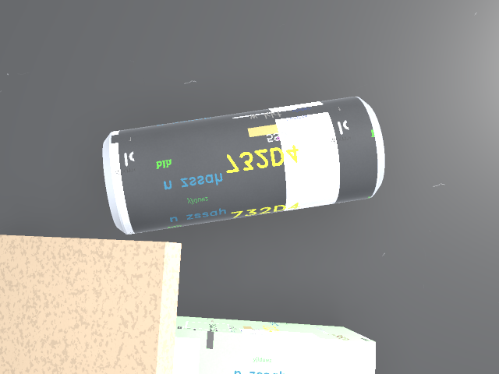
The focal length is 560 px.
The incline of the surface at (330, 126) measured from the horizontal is 19°.
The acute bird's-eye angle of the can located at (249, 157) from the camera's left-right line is 9°.
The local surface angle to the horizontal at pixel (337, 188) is 51°.
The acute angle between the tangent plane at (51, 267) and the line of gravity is 54°.
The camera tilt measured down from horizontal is 81°.
